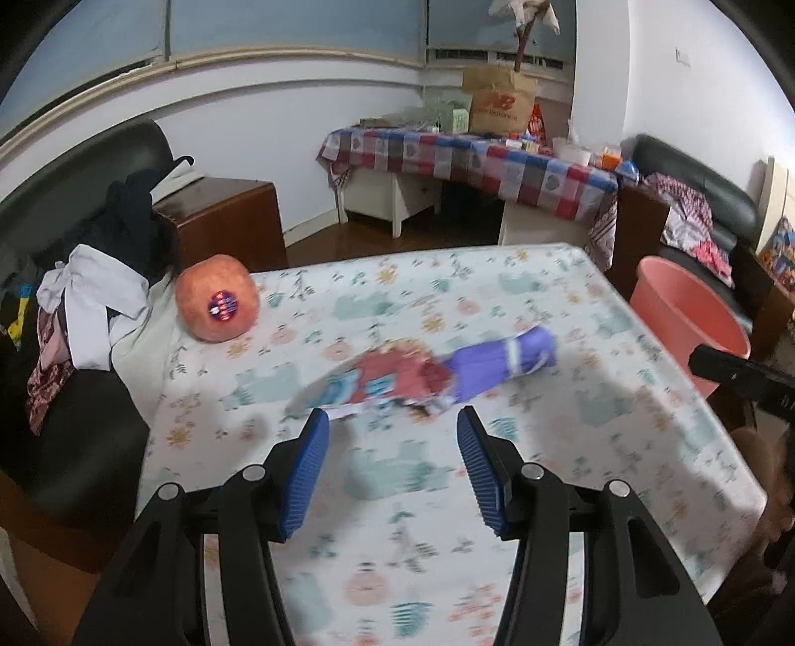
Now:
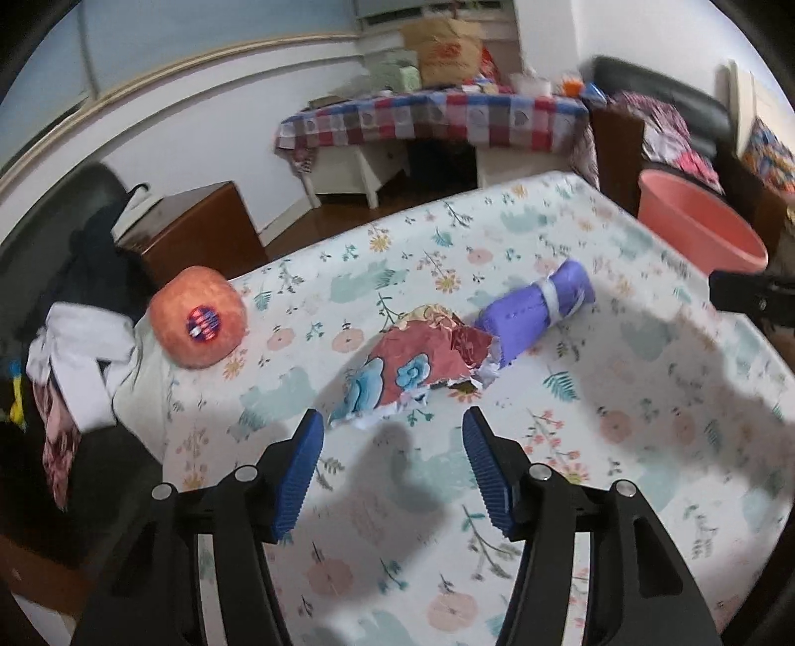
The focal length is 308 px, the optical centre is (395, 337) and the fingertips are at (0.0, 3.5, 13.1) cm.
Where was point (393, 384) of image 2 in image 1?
[364, 390]
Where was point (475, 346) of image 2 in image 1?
[438, 379]
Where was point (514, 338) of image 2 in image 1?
[475, 380]
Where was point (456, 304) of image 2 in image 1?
[435, 343]
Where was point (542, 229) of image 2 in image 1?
[532, 294]
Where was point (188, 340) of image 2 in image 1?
[207, 316]
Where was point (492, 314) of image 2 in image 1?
[459, 356]
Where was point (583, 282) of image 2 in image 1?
[548, 347]
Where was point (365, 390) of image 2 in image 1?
[341, 390]
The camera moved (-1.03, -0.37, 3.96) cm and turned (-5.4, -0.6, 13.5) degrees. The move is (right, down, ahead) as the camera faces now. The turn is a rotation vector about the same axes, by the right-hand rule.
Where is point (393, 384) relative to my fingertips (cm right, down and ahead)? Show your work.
Same point in image 1: (364, 390)
Lens distortion: small
Without the rotation = (364, 390) rotated by (5.4, 0.6, -13.5) degrees = (377, 366)
Disparity in y = 366 - 384 = -18 px
Pixels from centre = 366 - 337 = 29 px
Depth = (focal length × move down - pixels from centre × move ahead) / disparity = (308 × (-0.37) - 29 × 3.96) / (-18) = (-113.96 - 114.84) / (-18) = -228.8 / (-18) = 12.7 cm
Right of the camera = (x - centre x) × depth / focal length = (393 - 395) × 12.7 / 308 = -0.1 cm
Down from the camera = (y - centre y) × depth / focal length = (384 - 337) × 12.7 / 308 = 1.9 cm
Offset = (right, down, depth) - fingertips = (-0.1, 1.9, 12.7) - (0.0, 3.5, 13.1) = (-0.1, -1.6, -0.4) cm
If I closed now, would that point be between the fingertips? maybe
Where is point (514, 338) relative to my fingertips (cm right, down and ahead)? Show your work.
Same point in image 1: (475, 380)
Lens distortion: too large to triangulate
Depth by eye ≈ 17.5 cm
Right of the camera ≈ 7.1 cm
Down from the camera ≈ 0.0 cm
Offset = (right, down, depth) - fingertips = (7.1, 0.0, 17.5) - (0.0, 3.5, 13.1) = (7.1, -3.5, 4.4) cm
If I closed now, would that point be between the fingertips? no
